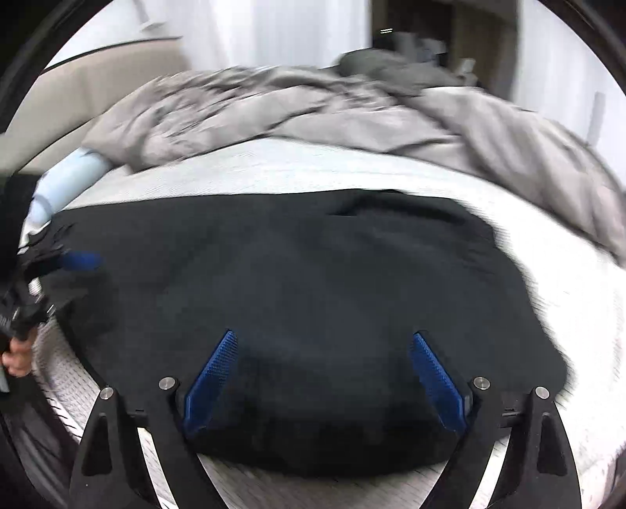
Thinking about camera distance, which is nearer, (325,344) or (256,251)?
(325,344)

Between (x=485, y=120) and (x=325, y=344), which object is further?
(x=485, y=120)

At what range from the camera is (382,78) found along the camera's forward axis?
46.4cm

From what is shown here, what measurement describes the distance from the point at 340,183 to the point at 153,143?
0.561m

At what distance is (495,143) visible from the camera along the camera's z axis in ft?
1.099

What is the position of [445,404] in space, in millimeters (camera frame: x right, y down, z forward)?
(45, 50, 69)

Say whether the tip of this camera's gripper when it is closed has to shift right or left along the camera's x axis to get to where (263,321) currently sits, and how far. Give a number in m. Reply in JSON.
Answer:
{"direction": "left", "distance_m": 0.039}

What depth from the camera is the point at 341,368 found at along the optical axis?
0.129m

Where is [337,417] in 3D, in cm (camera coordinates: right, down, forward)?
(0.8, 7.9, 10.8)

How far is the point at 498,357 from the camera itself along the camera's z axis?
0.410 feet

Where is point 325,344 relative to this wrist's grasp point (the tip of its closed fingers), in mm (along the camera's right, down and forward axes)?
(1, 10, 11)

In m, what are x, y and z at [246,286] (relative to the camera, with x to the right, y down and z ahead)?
(-0.057, 0.014, 0.174)

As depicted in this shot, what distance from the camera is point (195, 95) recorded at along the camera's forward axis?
58.0cm

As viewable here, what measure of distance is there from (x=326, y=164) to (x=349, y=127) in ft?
0.460

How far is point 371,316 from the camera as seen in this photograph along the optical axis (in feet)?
0.501

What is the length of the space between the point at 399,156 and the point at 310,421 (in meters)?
0.512

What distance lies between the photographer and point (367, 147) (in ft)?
1.548

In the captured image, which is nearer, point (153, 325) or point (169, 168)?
point (153, 325)

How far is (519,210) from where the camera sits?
324 mm

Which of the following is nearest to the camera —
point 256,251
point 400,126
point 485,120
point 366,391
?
point 366,391

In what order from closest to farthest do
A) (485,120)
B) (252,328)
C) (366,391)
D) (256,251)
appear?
1. (366,391)
2. (252,328)
3. (256,251)
4. (485,120)

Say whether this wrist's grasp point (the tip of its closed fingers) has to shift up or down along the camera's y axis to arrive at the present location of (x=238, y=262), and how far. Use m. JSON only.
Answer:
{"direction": "up", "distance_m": 0.040}

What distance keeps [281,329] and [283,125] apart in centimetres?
57.6

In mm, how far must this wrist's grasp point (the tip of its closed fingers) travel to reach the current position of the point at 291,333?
27

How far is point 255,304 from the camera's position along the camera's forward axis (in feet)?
0.532
